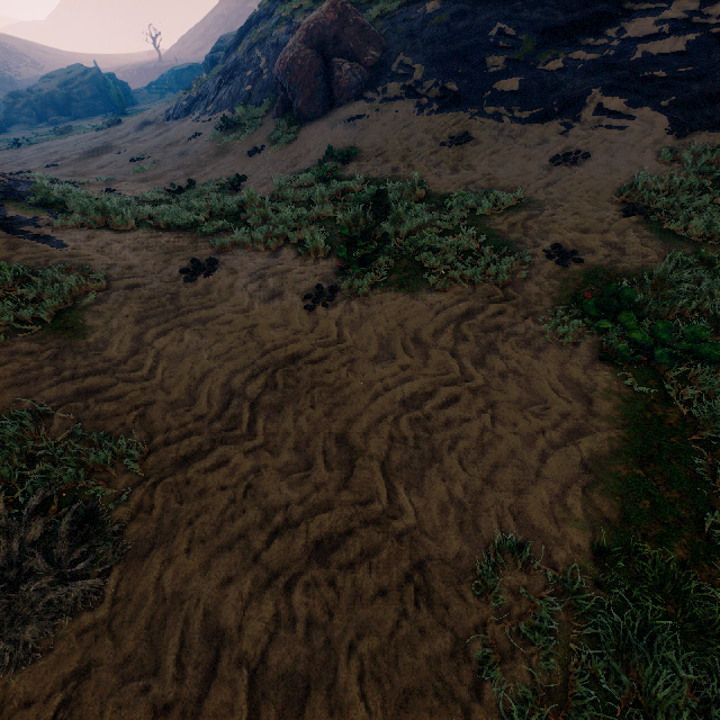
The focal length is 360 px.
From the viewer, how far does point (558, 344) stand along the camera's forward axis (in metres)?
3.43

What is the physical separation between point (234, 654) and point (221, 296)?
3.91m

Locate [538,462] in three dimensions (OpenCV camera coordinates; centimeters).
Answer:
(127, 73, 256)

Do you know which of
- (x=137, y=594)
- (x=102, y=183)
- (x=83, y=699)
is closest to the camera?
(x=83, y=699)

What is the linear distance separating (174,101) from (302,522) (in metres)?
31.8

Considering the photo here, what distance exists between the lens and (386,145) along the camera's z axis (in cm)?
938

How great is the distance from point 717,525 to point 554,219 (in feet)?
15.1

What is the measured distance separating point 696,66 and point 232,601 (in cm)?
1084

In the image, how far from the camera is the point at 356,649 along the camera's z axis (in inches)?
75.5

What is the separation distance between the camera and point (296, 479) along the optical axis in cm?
273

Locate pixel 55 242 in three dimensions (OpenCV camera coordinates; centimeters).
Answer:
(-480, -185, 568)

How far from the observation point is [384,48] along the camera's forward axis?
12117mm

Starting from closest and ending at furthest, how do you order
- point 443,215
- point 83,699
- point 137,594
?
1. point 83,699
2. point 137,594
3. point 443,215

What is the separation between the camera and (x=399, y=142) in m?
9.28

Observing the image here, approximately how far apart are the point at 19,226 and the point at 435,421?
7321 mm

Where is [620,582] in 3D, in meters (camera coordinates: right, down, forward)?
(1.37, 1.17, 1.89)

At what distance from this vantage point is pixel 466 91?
9477mm

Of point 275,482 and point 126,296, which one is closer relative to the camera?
point 275,482

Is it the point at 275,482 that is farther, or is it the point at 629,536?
the point at 275,482

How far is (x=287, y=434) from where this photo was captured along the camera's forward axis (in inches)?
120

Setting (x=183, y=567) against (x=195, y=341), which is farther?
(x=195, y=341)

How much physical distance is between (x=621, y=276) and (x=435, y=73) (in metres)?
9.55

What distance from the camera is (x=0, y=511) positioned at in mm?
2467
